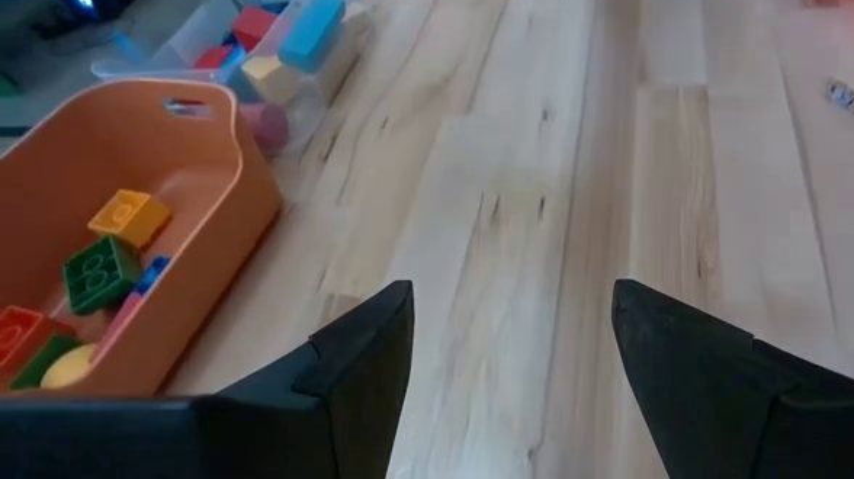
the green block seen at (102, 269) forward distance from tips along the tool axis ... 0.161 m
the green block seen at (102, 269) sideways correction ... Left 0.235 m
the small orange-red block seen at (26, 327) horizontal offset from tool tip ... Left 0.274 m
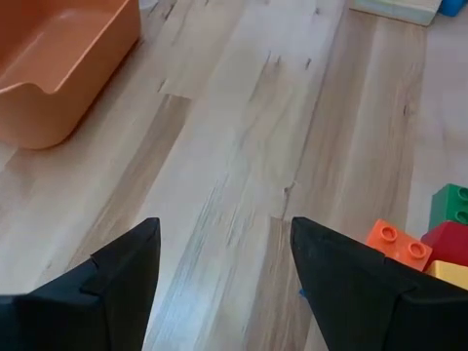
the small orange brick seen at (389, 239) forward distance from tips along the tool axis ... 0.063 m
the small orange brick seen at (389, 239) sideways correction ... Right 0.102 m
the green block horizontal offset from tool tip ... Right 0.151 m
